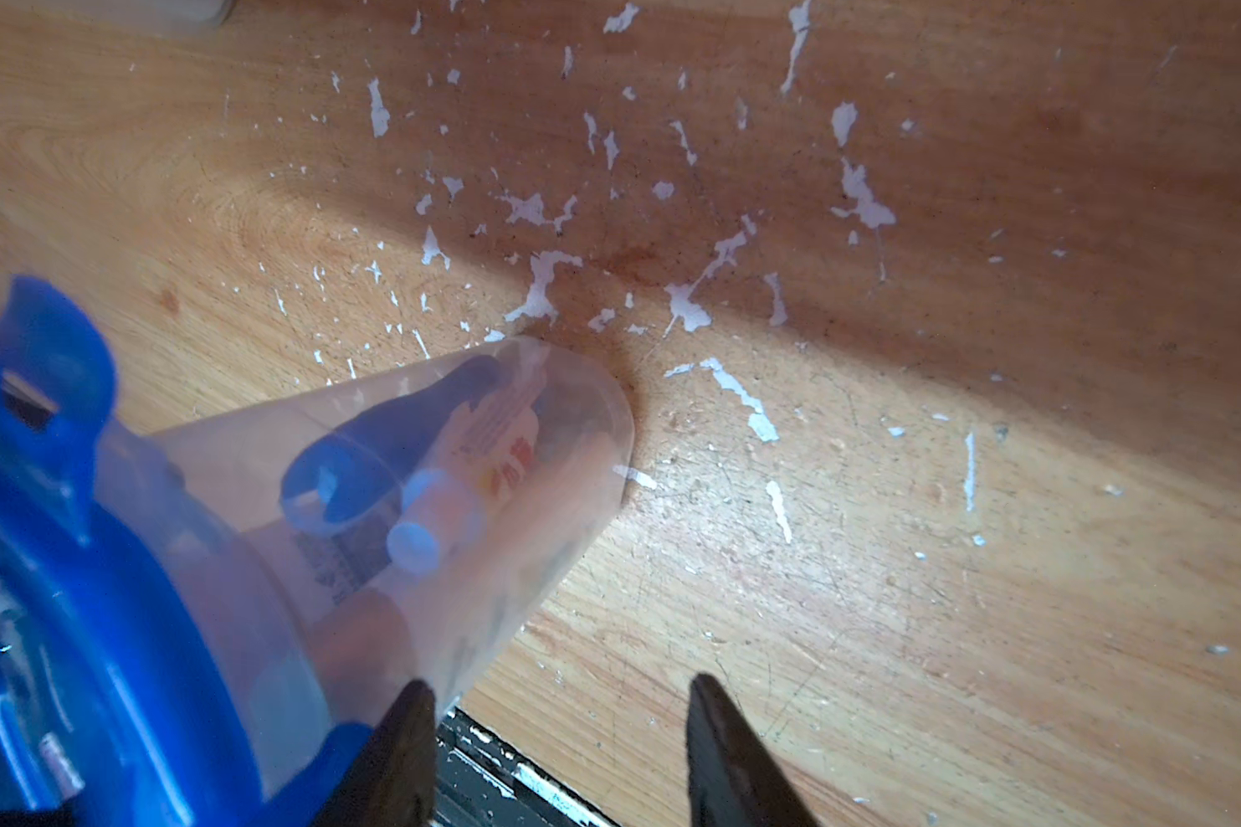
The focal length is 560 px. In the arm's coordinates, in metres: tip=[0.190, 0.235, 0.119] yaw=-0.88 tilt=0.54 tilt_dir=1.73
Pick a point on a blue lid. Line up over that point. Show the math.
Blue lid: at (192, 821)
Spot straight below the gripper: (713, 494)
Error right in the image ≈ -0.034 m
Error up in the image ≈ 0.002 m
Image right, in the arm's axes = (cos(yaw), sin(yaw)) = (cos(-0.88), sin(-0.88)) = (0.637, -0.771)
Image up, in the arm's axes = (-sin(yaw), cos(yaw)) = (0.771, 0.637)
Move = error right × image right + error up × image up = -0.034 × (0.637, -0.771) + 0.002 × (0.771, 0.637) = (-0.020, 0.027) m
Goal = tip + move = (0.190, 0.235) + (-0.020, 0.027) = (0.170, 0.262) m
Distance to move = √((-0.020)² + 0.027²) = 0.034 m
Lined up already (within 0.02 m)? 0.034 ≥ 0.02, so no
